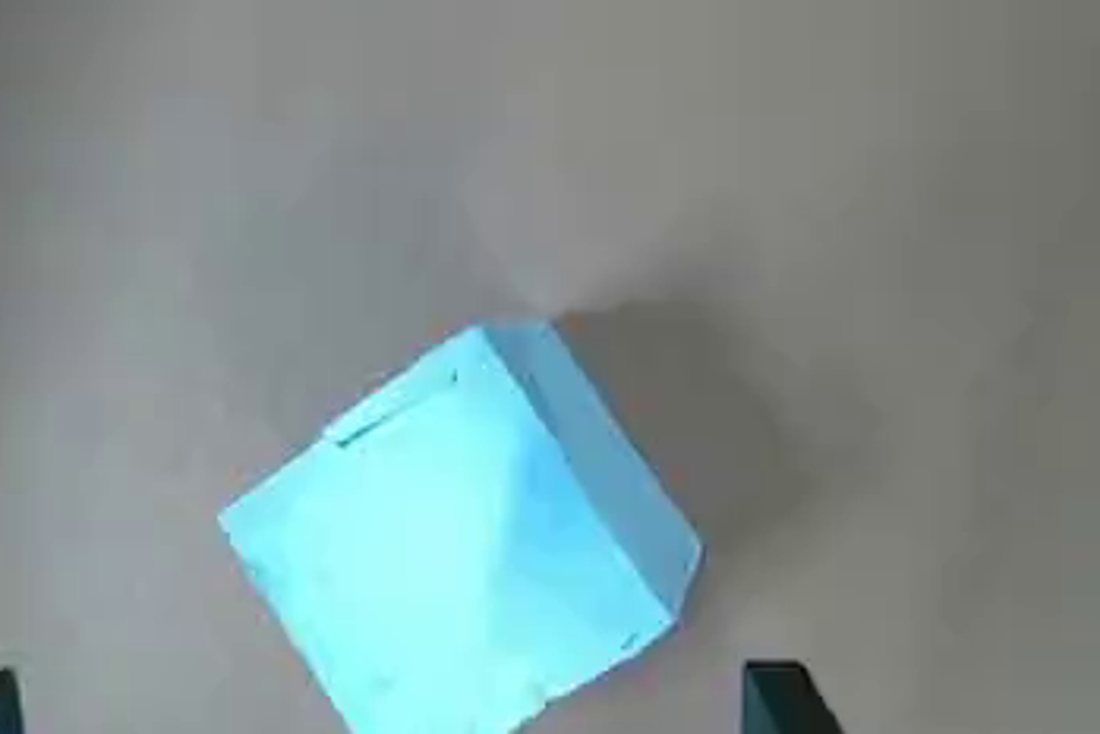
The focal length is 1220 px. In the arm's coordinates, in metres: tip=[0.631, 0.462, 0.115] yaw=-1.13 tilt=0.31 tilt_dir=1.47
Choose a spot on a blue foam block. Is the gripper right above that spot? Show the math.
Blue foam block: at (468, 549)
Spot straight below the gripper: (492, 584)
Offset right in the image ≈ -0.004 m
Offset up in the image ≈ 0.005 m
Image right, in the arm's axes = (cos(yaw), sin(yaw)) = (cos(-1.13), sin(-1.13)) = (0.427, -0.904)
Image up, in the arm's axes = (-sin(yaw), cos(yaw)) = (0.904, 0.427)
Move = offset right × image right + offset up × image up = -0.004 × (0.427, -0.904) + 0.005 × (0.904, 0.427) = (0.003, 0.006) m
Target = tip + move = (0.631, 0.462) + (0.003, 0.006) = (0.634, 0.468) m
Distance to move = √(0.003² + 0.006²) = 0.007 m
Lined up (within 0.02 m)? 0.007 < 0.02, so yes
